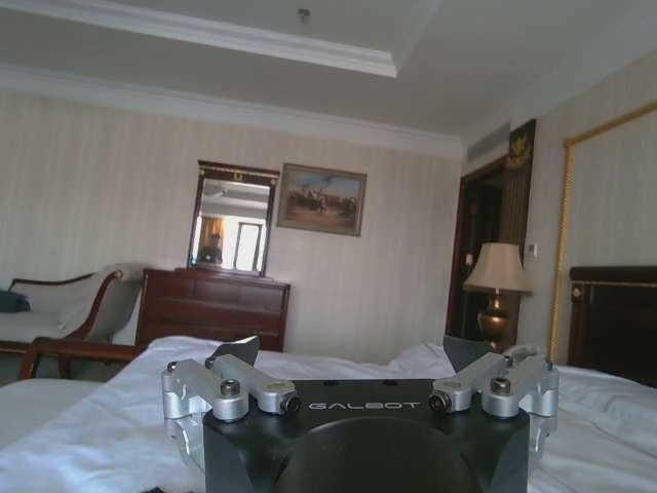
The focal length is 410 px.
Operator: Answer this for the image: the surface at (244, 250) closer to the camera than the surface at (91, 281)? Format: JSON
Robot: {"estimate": false}
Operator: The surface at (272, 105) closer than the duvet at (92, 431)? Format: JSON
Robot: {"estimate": false}
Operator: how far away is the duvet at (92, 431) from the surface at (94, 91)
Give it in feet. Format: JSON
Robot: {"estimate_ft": 12}
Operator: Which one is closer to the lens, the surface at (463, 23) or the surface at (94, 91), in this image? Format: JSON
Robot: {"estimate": "surface at (463, 23)"}
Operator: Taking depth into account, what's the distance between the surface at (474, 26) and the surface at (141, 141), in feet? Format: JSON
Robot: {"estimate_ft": 9}
